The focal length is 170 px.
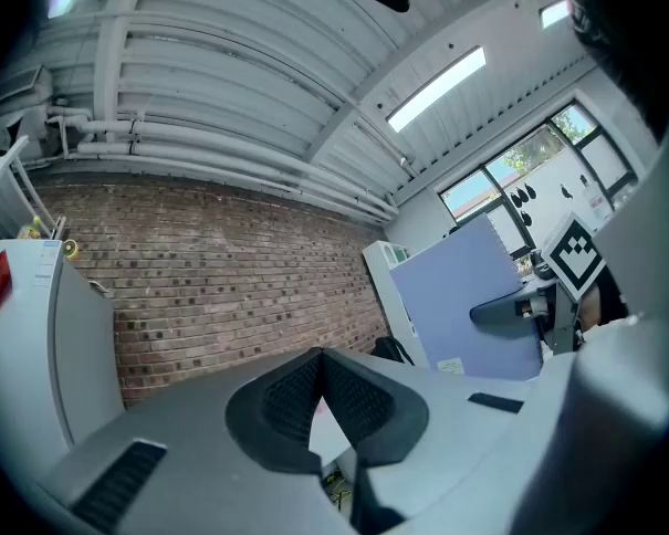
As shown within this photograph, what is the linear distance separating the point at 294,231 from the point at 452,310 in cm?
154.2

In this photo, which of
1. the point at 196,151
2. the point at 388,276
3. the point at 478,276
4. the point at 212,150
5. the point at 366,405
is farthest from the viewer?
the point at 388,276

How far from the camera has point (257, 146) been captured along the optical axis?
1.057 metres

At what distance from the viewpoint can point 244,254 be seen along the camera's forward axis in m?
1.144

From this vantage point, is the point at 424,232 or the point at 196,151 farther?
the point at 424,232

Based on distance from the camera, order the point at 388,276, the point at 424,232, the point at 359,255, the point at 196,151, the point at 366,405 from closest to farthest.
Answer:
1. the point at 366,405
2. the point at 196,151
3. the point at 388,276
4. the point at 359,255
5. the point at 424,232

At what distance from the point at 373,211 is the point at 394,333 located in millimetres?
1766

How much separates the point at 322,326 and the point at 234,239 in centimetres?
98.2

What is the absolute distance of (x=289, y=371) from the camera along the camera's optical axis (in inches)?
2.91

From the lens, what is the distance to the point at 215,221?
3.506 ft

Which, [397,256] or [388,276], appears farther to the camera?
[397,256]

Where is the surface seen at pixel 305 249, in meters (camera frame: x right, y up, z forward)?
(-0.278, 0.177, 1.590)

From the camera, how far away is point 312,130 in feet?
4.682

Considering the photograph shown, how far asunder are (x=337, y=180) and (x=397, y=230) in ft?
5.730

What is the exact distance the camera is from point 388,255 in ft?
6.566

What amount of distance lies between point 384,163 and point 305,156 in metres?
1.237

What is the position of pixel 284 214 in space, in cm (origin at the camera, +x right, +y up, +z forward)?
(-50.0, 53.2, 159.6)

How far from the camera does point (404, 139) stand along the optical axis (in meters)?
1.820

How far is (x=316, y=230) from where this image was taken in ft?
6.005

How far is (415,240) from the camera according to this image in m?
2.777

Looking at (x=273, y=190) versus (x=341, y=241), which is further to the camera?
(x=341, y=241)

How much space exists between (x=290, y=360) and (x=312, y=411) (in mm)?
40

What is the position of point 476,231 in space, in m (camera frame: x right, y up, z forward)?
(0.201, 0.050, 0.196)
